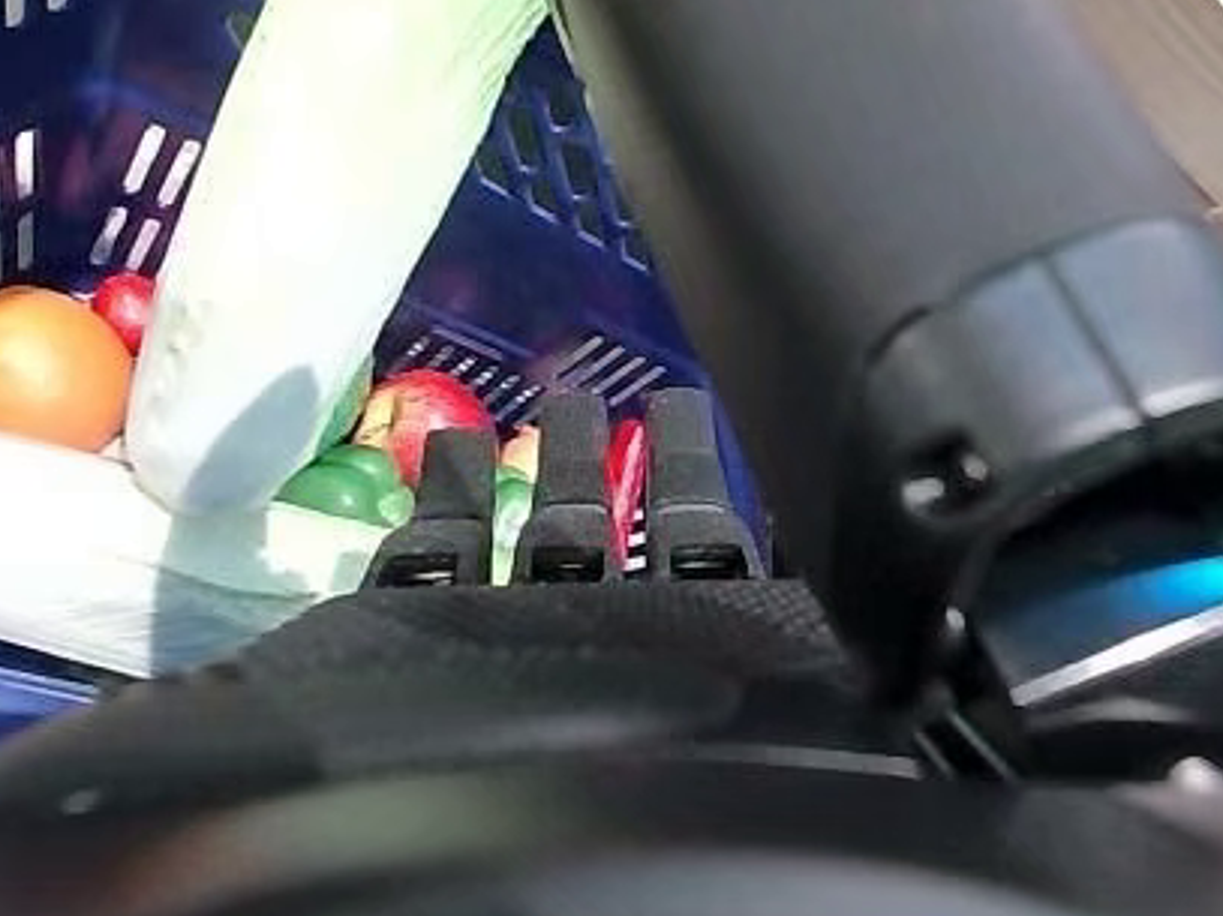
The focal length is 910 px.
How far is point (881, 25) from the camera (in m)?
0.06
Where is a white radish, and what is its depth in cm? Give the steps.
Pixel: (40, 545)
Endpoints: (70, 660), (119, 462)
Size in the image = √((119 - 70)² + (660 - 462)²) = 204 px
Physical size ≈ 7.0 cm
Depth = focal length · physical size / size in the image = 910 · 7.0 / 204 = 31.2 cm
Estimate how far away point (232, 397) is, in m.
0.31
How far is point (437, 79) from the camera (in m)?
0.28
